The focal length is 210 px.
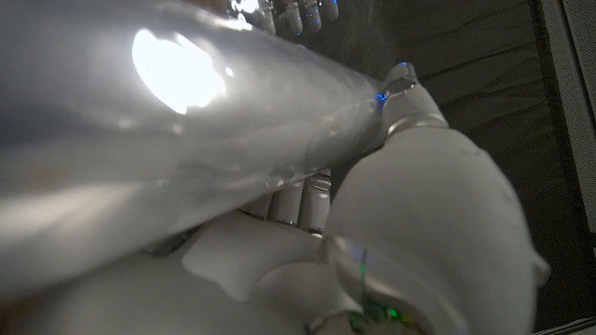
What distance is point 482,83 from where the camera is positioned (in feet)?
1.91

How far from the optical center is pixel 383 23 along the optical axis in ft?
1.94

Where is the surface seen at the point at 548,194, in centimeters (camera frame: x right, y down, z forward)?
(70.2, 5.3, 58.9)

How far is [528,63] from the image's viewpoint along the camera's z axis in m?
0.57

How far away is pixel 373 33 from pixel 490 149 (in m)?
0.45

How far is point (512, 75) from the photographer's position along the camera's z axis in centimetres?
57.8

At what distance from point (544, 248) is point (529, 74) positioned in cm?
45.8

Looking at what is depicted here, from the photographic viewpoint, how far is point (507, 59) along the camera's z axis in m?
0.58

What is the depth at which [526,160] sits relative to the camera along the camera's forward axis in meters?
0.59

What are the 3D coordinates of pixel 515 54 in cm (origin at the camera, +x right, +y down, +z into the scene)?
(59.4, -31.0, 57.5)

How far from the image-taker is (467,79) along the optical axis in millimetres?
583

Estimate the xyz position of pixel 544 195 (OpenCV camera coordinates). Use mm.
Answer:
(692, 55, 590)

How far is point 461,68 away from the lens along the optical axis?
0.58 m

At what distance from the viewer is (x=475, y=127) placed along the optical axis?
23.16 inches
